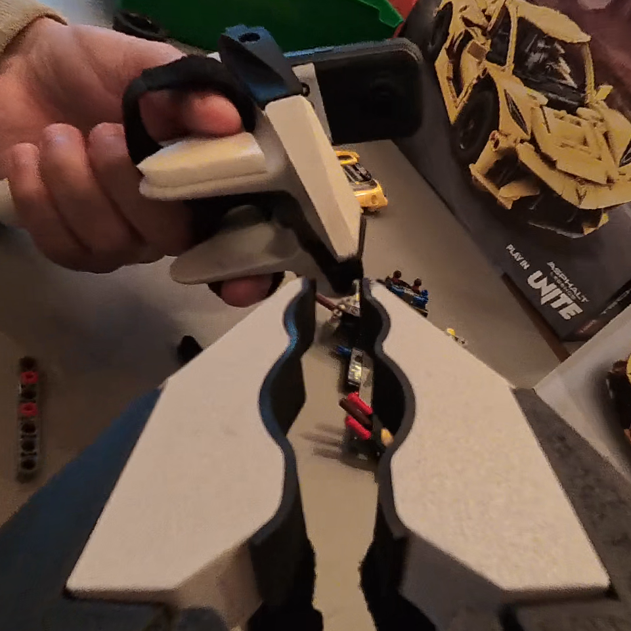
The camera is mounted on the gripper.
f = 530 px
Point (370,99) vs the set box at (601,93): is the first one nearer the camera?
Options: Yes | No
Yes

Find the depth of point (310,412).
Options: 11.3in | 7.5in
11.3in

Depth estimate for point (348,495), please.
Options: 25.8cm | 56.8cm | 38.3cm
25.8cm

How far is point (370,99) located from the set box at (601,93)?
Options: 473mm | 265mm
265mm

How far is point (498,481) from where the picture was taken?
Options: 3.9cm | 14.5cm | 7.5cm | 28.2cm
7.5cm

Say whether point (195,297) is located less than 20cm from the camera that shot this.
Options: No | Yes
No

